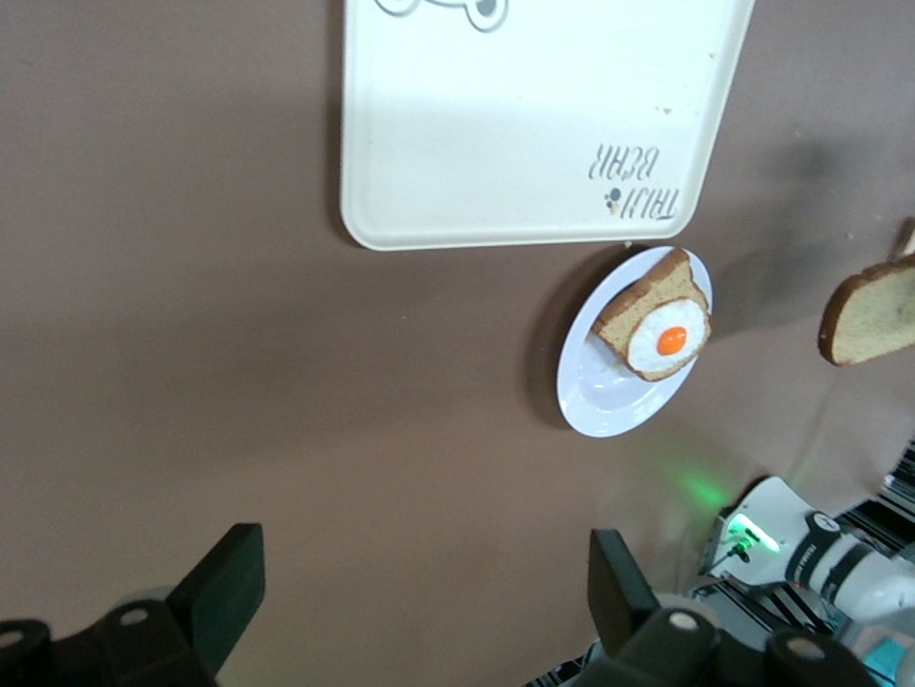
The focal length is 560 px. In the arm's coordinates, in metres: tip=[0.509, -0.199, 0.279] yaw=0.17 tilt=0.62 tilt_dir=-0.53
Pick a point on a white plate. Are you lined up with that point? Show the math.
White plate: pixel (506, 120)
Spot straight below the gripper: (249, 282)
Offset right in the image ≈ 0.211 m
Offset up in the image ≈ 0.092 m
Image right, in the arm's axes = (cos(yaw), sin(yaw)) = (cos(0.17), sin(0.17)) = (0.986, 0.169)
Image up, in the arm's axes = (-sin(yaw), cos(yaw)) = (-0.169, 0.986)
Move = offset right * image right + offset up * image up = 0.211 * (0.986, 0.169) + 0.092 * (-0.169, 0.986) = (0.192, 0.126) m
Target = tip + move = (0.509, -0.199) + (0.192, 0.126) = (0.701, -0.073) m
Distance to move = sqrt(0.192^2 + 0.126^2) = 0.230 m
Lined up (within 0.02 m)? 0.230 >= 0.02, so no
